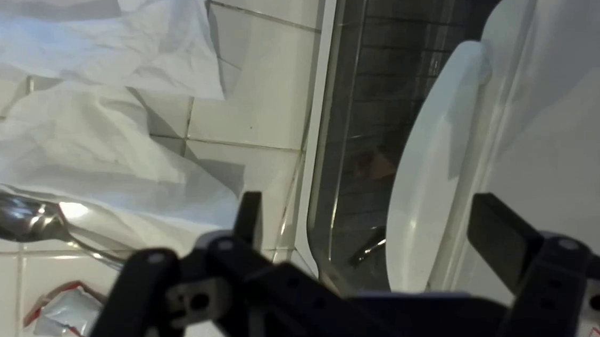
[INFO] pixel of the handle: [424, 188]
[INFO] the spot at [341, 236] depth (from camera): 35.2 cm
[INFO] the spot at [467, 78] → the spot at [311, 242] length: 22.9 cm
